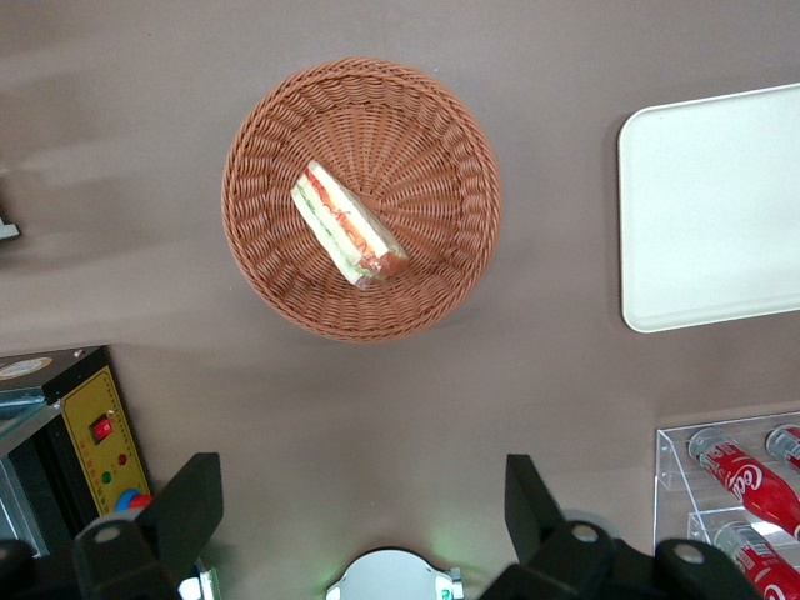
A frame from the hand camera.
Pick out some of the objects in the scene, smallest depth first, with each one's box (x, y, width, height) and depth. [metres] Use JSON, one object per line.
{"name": "wrapped sandwich", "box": [291, 161, 118, 128], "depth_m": 0.456}
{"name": "brown wicker basket", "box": [222, 59, 279, 282], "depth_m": 0.523}
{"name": "red soda bottle", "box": [714, 521, 86, 79], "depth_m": 0.546}
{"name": "red soda bottle", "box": [689, 428, 111, 111], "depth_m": 0.552}
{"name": "white tray", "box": [619, 84, 181, 248], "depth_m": 0.562}
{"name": "clear plastic bin", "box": [654, 412, 146, 156], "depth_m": 0.690}

